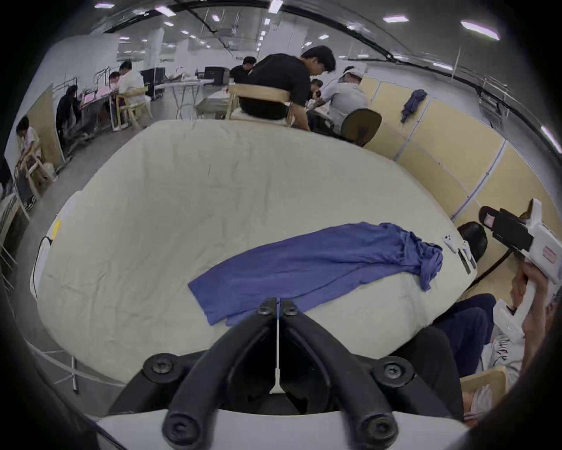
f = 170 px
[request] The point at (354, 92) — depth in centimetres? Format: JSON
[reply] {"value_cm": 113.4}
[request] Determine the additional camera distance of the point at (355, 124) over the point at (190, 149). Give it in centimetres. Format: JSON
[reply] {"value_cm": 68.8}
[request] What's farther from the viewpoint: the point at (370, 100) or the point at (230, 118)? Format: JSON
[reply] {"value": "point at (370, 100)"}
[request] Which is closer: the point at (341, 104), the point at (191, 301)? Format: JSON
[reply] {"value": "point at (191, 301)"}
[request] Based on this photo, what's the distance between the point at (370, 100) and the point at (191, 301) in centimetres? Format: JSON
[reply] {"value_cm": 304.4}
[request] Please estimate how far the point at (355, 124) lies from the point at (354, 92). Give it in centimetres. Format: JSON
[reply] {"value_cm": 37.3}
